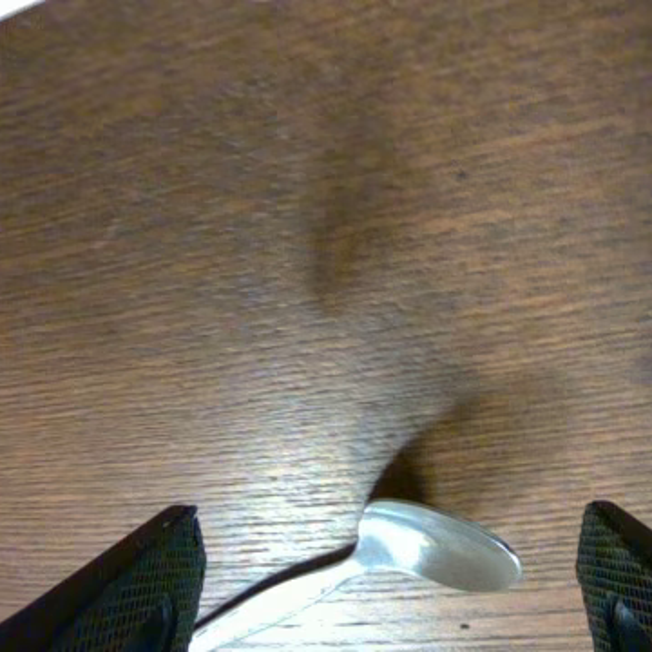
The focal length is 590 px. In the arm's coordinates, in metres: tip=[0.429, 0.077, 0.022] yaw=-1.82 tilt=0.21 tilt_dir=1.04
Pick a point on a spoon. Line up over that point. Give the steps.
Spoon: pixel (415, 542)
Going straight down, the gripper lands at: (417, 438)
Offset right in the picture ≈ 0.002 m
Offset up in the picture ≈ -0.022 m
Picture right, in the arm's axes = (cos(yaw), sin(yaw)) = (cos(-1.82), sin(-1.82)) = (-0.247, -0.969)
Picture up, in the arm's axes = (-sin(yaw), cos(yaw)) = (0.969, -0.247)
Move = offset right × picture right + offset up × picture up = 0.002 × (-0.247, -0.969) + (-0.022) × (0.969, -0.247) = (-0.022, 0.003) m
New position = tip + move = (0.429, 0.077) + (-0.022, 0.003) = (0.407, 0.080) m
Distance to move = √((-0.022)² + 0.003²) = 0.022 m
Lined up before the move (within 0.02 m)? 0.022 ≥ 0.02, so no
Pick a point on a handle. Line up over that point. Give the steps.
Handle: pixel (281, 600)
Going straight down, the gripper lands at: (417, 438)
Offset right in the picture ≈ -0.033 m
Offset up in the picture ≈ -0.053 m
Picture right, in the arm's axes = (cos(yaw), sin(yaw)) = (cos(-1.82), sin(-1.82)) = (-0.247, -0.969)
Picture up, in the arm's axes = (-sin(yaw), cos(yaw)) = (0.969, -0.247)
Move = offset right × picture right + offset up × picture up = -0.033 × (-0.247, -0.969) + (-0.053) × (0.969, -0.247) = (-0.043, 0.045) m
New position = tip + move = (0.429, 0.077) + (-0.043, 0.045) = (0.386, 0.122) m
Distance to move = √((-0.043)² + 0.045²) = 0.062 m
Lined up before the move (within 0.02 m)? 0.062 ≥ 0.02, so no
